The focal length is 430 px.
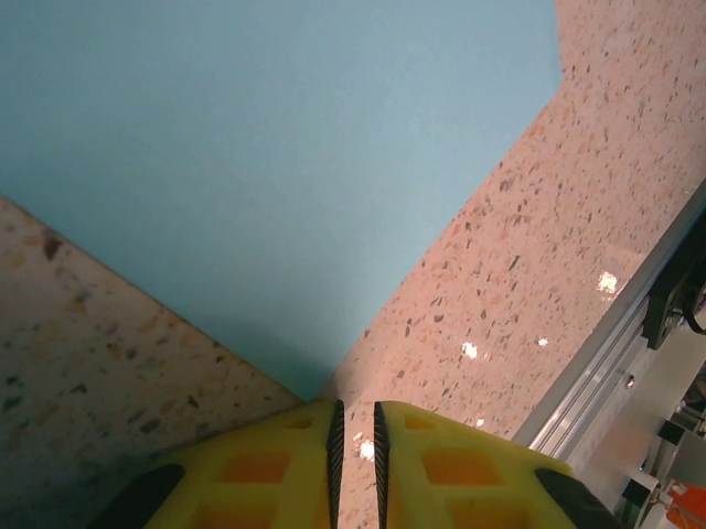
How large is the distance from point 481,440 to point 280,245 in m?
0.046

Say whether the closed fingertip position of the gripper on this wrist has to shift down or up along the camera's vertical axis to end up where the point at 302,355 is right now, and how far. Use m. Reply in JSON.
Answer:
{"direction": "up", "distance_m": 0.017}

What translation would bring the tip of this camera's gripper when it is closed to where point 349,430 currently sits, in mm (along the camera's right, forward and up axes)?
(-2, 9, -5)

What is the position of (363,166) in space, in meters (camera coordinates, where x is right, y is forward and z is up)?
(0.002, 0.075, 0.017)

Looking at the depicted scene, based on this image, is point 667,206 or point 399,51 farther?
point 667,206

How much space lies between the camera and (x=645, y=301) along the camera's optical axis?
26.8 centimetres

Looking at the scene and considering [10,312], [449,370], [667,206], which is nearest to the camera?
[10,312]

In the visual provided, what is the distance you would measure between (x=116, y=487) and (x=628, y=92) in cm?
17.0

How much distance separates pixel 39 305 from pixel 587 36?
13.0 cm

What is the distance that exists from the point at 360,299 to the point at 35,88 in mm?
61

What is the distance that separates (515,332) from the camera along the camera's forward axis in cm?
14.6

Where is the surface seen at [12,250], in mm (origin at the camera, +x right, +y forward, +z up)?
(-37, 46, 1)

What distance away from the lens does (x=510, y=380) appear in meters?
0.160

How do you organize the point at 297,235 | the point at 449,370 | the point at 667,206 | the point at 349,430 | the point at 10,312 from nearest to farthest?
the point at 10,312 < the point at 297,235 < the point at 349,430 < the point at 449,370 < the point at 667,206

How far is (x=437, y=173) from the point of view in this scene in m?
0.089

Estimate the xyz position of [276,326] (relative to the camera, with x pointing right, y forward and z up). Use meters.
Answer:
(-0.013, 0.075, -0.011)

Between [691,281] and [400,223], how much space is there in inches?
11.65

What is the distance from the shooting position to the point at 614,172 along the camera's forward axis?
0.154 m

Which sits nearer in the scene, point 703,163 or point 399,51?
point 399,51

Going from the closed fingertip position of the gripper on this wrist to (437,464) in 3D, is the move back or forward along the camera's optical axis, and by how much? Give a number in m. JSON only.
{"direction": "back", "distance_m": 0.024}

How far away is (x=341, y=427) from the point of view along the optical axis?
83mm

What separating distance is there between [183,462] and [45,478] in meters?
0.018

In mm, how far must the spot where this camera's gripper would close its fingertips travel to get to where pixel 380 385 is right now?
13

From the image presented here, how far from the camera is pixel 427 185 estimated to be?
0.088 meters

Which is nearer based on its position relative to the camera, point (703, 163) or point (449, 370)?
point (449, 370)

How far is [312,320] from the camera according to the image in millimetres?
81

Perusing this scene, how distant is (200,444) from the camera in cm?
7.0
